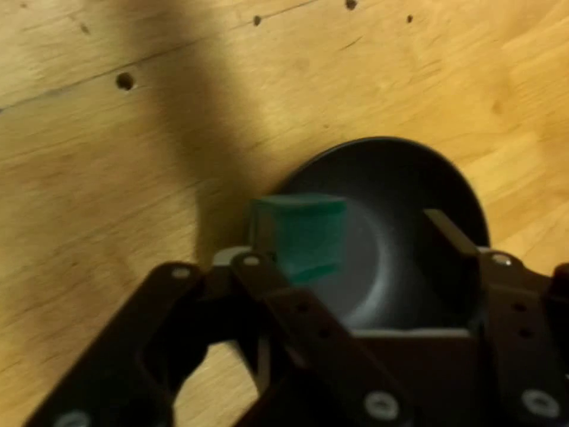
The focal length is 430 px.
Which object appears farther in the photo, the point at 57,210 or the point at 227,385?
the point at 227,385

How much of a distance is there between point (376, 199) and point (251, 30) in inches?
6.00

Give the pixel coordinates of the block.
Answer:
(310, 240)

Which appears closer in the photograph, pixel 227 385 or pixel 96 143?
pixel 96 143

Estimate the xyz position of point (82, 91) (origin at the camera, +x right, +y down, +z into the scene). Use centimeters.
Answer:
(-12.9, -7.8, 27.5)

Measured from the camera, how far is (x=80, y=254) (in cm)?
28.3

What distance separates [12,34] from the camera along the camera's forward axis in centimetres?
25.8

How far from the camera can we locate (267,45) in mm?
315

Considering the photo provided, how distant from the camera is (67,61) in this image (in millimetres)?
270

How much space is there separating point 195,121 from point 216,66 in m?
0.041

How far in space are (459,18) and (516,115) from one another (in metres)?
0.105

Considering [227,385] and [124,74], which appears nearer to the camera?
[124,74]

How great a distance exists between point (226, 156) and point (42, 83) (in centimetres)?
12.4

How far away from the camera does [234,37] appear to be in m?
0.305

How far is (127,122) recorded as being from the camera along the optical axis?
0.287 metres

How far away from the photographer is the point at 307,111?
33.2 centimetres

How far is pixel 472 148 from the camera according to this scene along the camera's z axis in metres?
0.390

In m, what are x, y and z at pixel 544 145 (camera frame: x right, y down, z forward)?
(0.248, -0.065, 0.422)
